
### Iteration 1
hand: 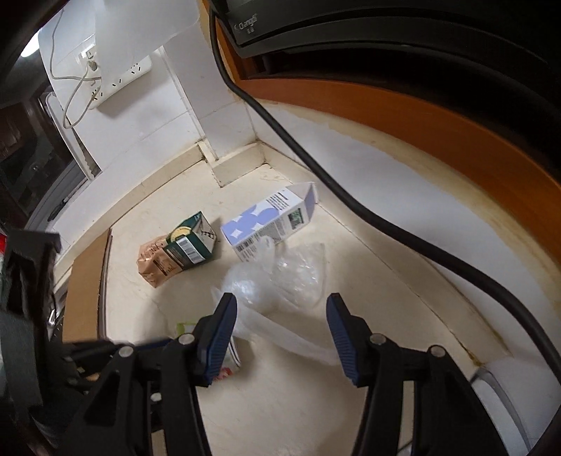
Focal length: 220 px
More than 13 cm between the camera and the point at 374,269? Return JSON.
{"estimate": true}
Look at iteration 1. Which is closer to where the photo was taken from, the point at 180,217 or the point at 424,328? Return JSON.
{"estimate": "point at 424,328"}
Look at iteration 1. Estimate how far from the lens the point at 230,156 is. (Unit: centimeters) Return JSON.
{"estimate_cm": 31.8}

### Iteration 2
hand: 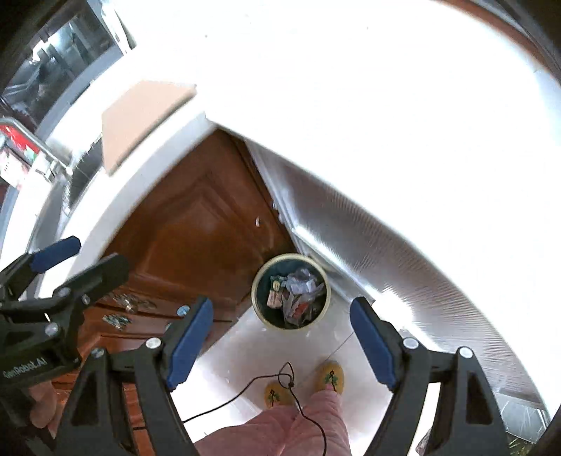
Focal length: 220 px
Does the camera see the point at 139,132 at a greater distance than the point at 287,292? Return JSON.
{"estimate": false}
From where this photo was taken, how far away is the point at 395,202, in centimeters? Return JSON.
{"estimate_cm": 11.3}
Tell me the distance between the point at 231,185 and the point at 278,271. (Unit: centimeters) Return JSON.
{"estimate_cm": 40.3}
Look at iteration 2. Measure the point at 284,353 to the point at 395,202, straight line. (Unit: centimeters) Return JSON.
{"estimate_cm": 80.7}
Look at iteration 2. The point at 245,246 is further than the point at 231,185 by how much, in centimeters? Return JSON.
{"estimate_cm": 17.0}
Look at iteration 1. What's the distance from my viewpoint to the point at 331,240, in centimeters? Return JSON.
{"estimate_cm": 22.4}
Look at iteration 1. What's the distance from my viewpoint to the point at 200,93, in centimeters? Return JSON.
{"estimate_cm": 23.5}
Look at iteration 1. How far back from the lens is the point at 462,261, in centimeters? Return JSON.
{"estimate_cm": 7.6}
